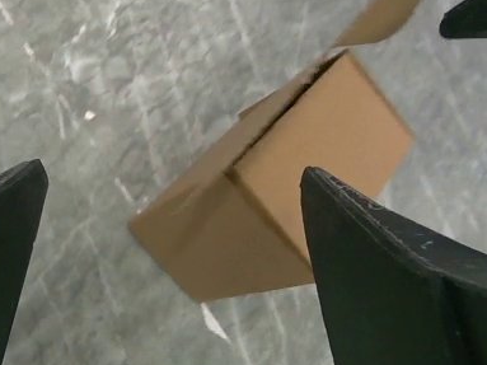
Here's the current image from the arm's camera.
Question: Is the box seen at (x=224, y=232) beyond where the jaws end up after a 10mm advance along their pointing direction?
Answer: yes

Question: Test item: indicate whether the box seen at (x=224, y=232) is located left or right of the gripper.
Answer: right

